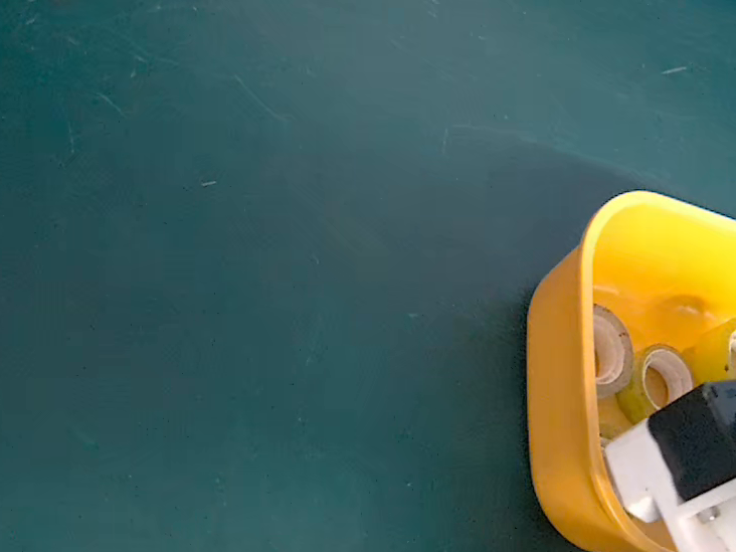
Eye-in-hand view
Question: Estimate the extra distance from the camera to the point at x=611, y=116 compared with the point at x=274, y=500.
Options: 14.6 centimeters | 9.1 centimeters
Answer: 14.6 centimeters

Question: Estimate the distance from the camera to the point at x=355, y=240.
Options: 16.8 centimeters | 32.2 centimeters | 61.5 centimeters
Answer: 32.2 centimeters

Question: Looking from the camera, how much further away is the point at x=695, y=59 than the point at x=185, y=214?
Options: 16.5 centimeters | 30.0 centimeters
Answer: 16.5 centimeters

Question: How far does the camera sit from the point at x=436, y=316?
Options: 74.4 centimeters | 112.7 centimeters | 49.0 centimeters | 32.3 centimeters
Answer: 32.3 centimeters

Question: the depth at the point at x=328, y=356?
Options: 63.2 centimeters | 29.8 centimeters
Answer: 29.8 centimeters

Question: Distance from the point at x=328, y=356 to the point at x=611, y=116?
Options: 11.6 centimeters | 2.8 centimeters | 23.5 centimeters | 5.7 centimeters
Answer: 23.5 centimeters

